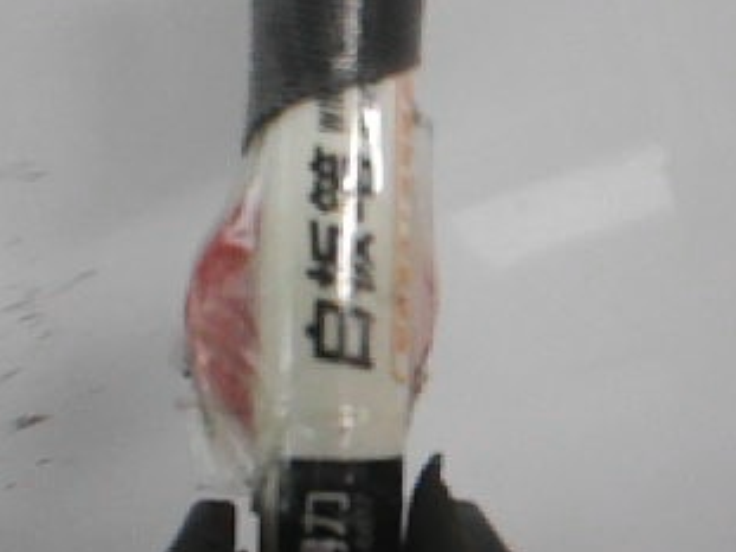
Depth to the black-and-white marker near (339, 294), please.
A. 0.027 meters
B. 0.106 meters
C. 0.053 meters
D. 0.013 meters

B

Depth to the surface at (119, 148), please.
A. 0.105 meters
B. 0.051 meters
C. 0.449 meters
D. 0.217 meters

D

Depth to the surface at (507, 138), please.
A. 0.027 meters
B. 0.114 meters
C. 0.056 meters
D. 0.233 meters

D

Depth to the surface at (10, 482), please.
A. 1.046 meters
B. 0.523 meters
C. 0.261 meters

C

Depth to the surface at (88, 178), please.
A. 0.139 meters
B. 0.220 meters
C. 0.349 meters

B

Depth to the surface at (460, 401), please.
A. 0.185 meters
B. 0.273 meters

B

